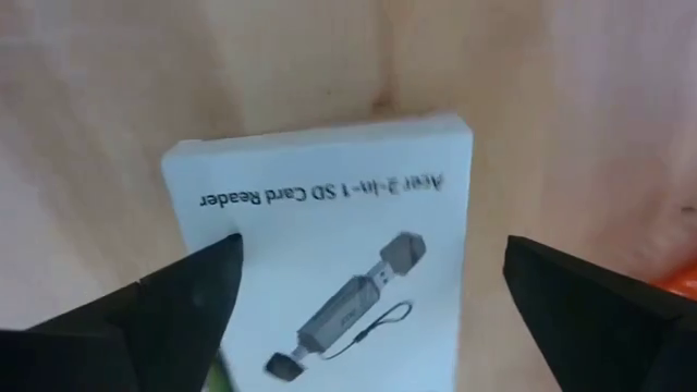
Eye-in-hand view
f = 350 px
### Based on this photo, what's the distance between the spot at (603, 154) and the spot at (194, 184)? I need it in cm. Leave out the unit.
12.5

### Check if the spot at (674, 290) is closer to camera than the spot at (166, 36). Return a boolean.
False

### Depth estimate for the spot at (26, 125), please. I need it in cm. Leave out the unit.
9.9

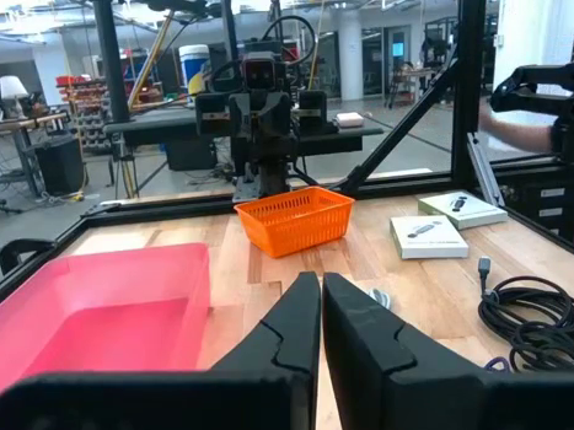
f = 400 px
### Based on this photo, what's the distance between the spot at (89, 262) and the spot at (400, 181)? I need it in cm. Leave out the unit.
53.7

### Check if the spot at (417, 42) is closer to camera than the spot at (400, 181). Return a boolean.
False

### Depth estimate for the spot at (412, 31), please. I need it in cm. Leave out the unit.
391.5

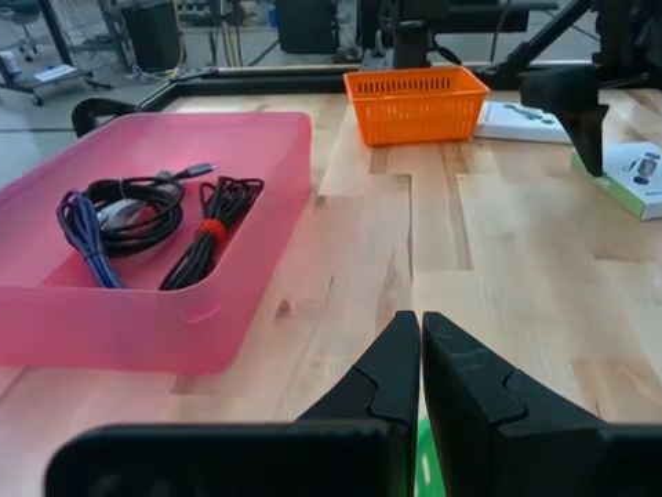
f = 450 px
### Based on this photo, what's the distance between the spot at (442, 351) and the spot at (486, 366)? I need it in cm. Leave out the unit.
1.0

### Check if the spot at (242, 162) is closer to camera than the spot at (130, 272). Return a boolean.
False

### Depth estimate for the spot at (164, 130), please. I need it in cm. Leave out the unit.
37.4

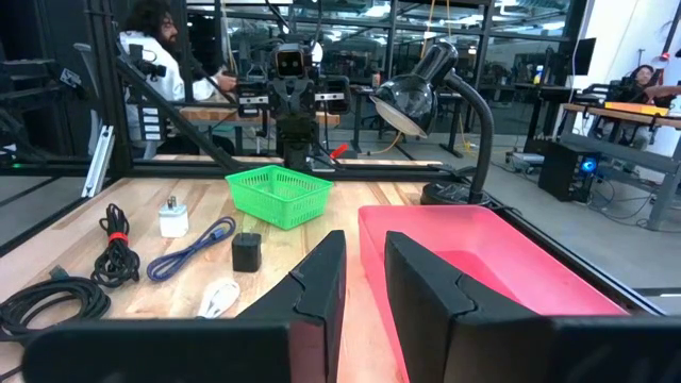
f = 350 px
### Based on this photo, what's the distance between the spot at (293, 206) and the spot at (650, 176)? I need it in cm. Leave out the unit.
356.8

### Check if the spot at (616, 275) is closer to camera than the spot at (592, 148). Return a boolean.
True

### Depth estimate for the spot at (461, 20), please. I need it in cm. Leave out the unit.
421.8

